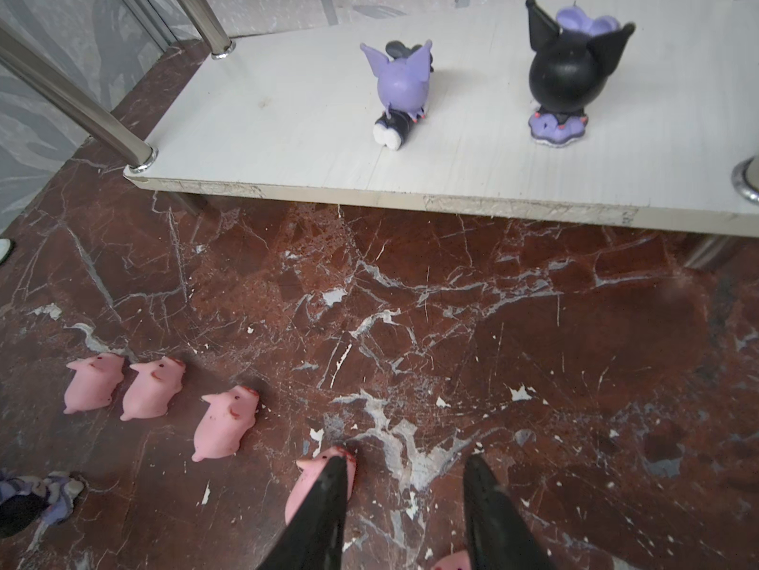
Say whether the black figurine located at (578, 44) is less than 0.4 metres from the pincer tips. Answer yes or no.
Yes
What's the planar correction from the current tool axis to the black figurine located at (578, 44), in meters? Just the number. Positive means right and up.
(0.082, 0.116)
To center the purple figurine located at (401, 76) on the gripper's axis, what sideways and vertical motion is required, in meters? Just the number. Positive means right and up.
(-0.002, 0.110)
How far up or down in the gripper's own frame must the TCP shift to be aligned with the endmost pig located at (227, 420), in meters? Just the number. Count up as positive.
-0.084
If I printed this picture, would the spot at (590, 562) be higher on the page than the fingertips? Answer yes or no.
No
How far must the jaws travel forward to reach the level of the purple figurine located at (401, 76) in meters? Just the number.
0.180
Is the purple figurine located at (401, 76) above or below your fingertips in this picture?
Above
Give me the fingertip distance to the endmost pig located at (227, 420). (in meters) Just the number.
0.173
